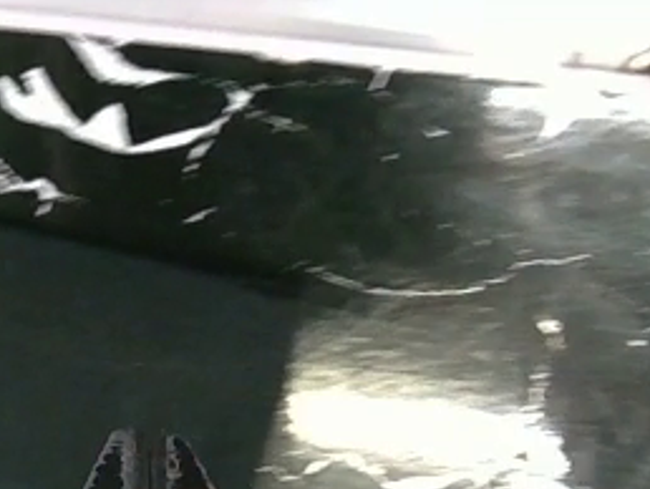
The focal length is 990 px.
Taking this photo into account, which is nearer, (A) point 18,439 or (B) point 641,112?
(B) point 641,112

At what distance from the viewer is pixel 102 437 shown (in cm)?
17.5

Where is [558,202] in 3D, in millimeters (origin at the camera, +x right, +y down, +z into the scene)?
(34, -6, 157)

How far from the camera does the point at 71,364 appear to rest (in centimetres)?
17.0

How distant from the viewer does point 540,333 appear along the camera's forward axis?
0.540ft

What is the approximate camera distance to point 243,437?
6.83 inches

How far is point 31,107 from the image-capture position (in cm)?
15.6

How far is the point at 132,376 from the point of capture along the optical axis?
0.170m

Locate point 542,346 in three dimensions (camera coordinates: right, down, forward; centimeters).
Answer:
(3.4, 1.7, 16.5)

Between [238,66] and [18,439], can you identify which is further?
[18,439]

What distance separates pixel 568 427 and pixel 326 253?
0.164ft

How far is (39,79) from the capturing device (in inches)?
6.06

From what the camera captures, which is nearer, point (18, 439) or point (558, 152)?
point (558, 152)

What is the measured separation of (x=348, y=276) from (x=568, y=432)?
0.045 meters

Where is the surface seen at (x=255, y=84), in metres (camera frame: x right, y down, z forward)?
(-0.011, -0.024, 0.153)

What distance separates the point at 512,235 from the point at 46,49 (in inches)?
3.07

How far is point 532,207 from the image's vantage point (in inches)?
6.21

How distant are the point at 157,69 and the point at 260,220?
0.094 feet

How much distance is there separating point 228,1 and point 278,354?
0.192 feet

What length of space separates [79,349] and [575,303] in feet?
0.270

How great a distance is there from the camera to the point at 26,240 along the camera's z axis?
0.163m
